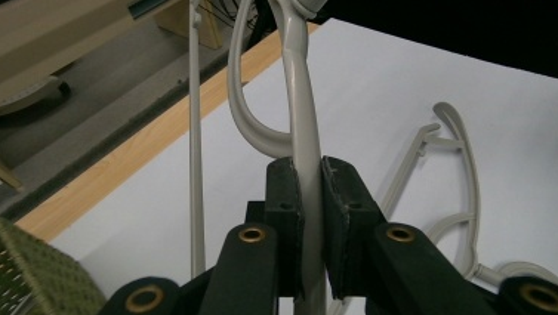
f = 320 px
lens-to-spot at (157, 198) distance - 42.0 cm
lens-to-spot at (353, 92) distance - 51.0 cm
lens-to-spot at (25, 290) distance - 33.3 cm
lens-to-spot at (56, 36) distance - 118.4 cm
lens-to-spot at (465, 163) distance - 39.4 cm
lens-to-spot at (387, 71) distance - 53.1 cm
